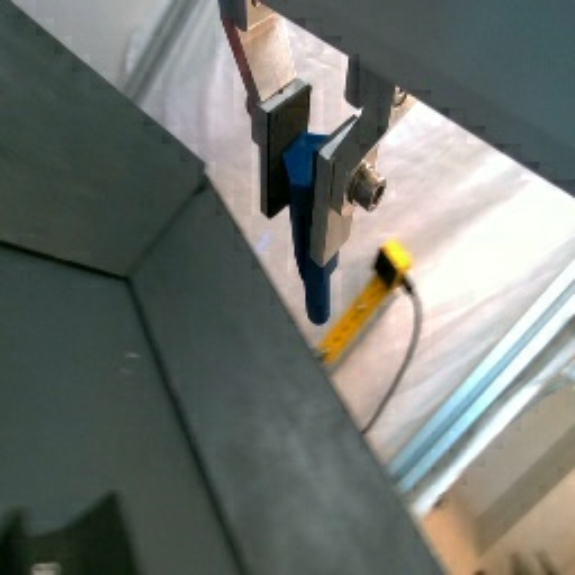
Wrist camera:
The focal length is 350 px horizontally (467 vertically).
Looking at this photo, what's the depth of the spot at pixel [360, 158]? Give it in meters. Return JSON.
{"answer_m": 0.101}
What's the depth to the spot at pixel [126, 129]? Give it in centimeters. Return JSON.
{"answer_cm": 52.8}
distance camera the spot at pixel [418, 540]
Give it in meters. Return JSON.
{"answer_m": 0.431}
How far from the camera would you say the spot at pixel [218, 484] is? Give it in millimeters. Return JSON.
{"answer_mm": 432}
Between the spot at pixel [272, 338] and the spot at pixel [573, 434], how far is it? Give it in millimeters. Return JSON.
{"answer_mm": 3194}
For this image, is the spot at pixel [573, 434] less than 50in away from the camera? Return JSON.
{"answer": false}
